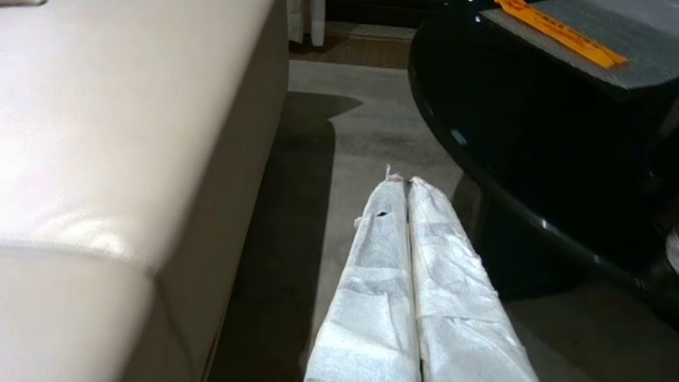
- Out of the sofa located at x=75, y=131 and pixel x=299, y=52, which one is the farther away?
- pixel x=299, y=52
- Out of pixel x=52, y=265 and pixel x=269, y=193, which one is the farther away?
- pixel x=269, y=193
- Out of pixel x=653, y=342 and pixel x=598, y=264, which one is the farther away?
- pixel x=653, y=342
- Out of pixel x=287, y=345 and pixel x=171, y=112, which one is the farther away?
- pixel x=287, y=345
